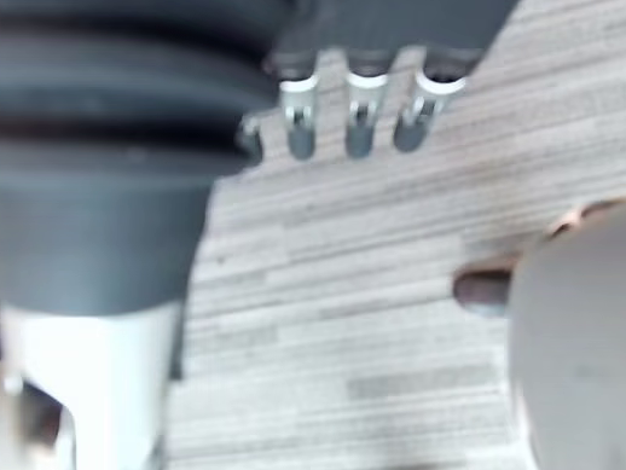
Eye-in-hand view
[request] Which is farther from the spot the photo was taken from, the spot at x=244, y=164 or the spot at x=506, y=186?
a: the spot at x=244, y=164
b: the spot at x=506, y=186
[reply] b
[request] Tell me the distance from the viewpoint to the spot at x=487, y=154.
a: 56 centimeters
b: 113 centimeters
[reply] a
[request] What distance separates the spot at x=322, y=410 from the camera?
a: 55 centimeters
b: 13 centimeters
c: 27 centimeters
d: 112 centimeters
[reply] a
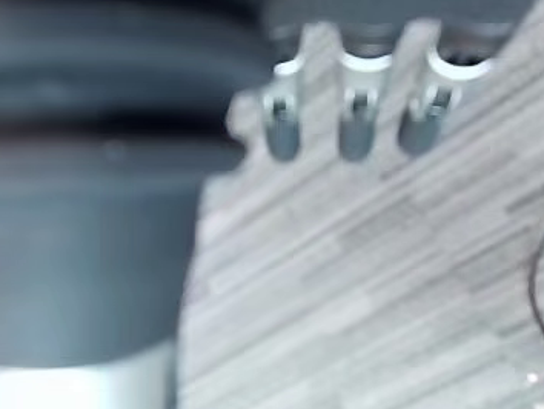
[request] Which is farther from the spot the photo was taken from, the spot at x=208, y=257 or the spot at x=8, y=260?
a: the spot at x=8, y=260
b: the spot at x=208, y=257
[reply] b
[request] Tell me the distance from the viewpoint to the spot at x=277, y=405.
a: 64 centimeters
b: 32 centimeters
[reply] a
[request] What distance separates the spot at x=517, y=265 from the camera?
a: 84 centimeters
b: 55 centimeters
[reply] b
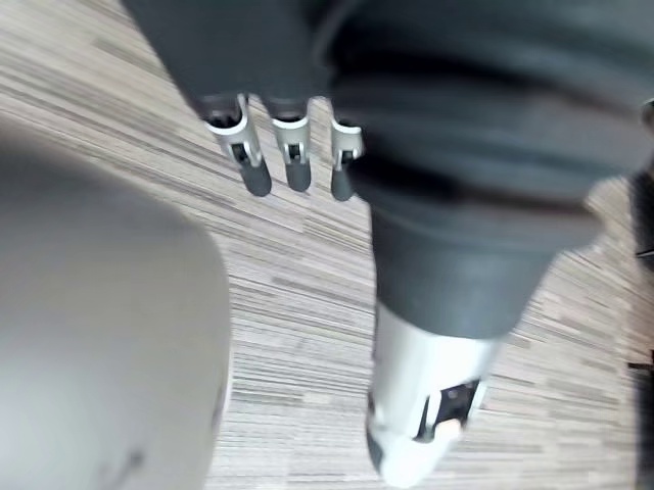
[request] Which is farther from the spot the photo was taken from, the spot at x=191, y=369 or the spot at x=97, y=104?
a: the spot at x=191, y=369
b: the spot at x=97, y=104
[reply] b
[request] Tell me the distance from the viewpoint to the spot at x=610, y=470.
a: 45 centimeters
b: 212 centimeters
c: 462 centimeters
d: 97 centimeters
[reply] d
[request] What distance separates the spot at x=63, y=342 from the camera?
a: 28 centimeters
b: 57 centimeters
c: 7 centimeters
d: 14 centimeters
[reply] c
